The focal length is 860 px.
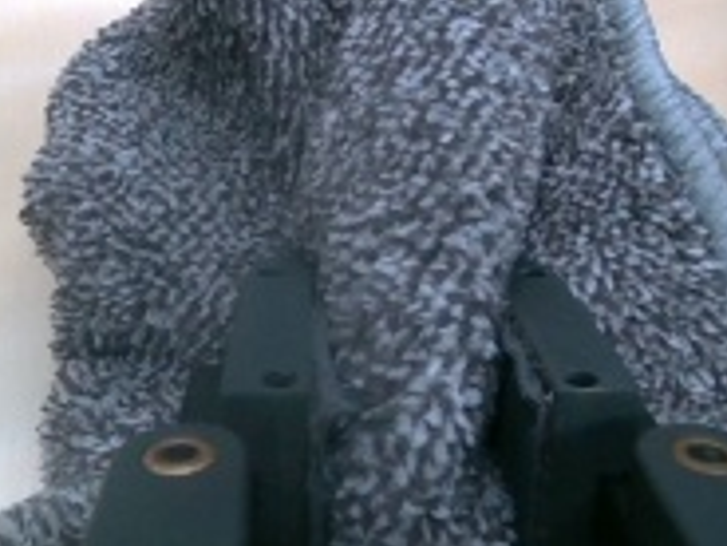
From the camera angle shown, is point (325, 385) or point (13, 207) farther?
point (13, 207)

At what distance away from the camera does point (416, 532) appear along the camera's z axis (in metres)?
0.076

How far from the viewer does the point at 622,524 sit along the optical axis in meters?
0.072

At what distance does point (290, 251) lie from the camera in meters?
0.095

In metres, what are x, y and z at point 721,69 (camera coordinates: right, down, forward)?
(0.093, -0.053, 0.229)

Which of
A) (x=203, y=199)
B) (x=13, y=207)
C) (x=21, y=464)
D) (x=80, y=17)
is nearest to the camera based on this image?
(x=203, y=199)

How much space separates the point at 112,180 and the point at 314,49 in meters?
0.028

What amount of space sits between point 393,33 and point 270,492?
0.047 metres

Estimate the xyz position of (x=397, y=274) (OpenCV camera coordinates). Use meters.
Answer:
(0.003, 0.000, 0.081)

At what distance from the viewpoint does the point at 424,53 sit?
87 millimetres

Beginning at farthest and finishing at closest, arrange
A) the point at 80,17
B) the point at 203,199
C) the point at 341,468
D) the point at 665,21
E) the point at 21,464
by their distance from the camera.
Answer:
the point at 665,21, the point at 80,17, the point at 21,464, the point at 203,199, the point at 341,468

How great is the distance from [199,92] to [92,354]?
0.034m

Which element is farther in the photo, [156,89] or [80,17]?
[80,17]

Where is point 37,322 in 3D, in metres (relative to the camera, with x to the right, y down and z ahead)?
(-0.061, 0.009, 0.158)

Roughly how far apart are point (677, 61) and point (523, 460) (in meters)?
0.181

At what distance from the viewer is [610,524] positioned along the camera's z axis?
0.074m

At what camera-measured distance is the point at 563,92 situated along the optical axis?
0.324 ft

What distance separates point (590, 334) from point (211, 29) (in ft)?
0.177

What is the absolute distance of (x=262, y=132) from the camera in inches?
3.90

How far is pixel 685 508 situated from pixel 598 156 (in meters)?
0.045

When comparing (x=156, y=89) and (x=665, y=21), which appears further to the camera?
(x=665, y=21)

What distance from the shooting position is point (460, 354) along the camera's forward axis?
3.10 inches

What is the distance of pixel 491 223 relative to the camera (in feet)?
0.269
